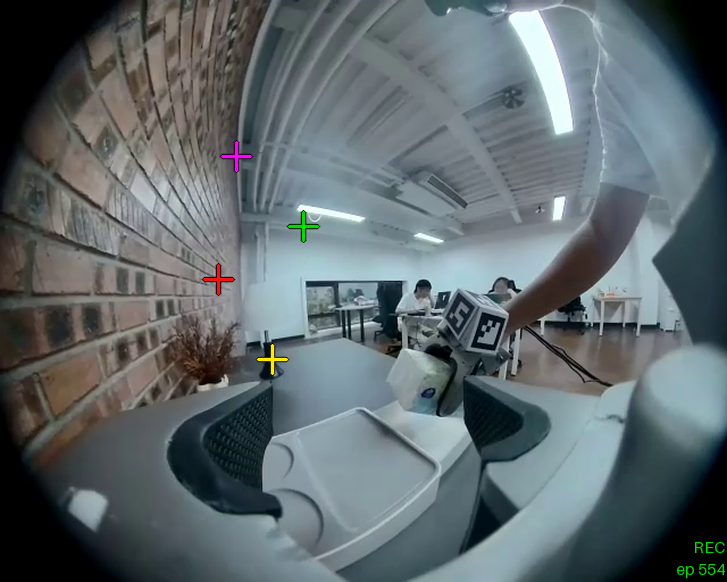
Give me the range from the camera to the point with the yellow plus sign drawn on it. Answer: approximately 60.9 cm
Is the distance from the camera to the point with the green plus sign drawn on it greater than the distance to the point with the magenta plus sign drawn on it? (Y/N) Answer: Y
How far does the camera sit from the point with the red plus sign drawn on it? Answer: approximately 104.3 cm
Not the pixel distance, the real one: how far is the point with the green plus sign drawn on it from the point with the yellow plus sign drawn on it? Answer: approximately 312.3 cm
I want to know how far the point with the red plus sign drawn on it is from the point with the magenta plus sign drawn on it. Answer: approximately 122.1 cm
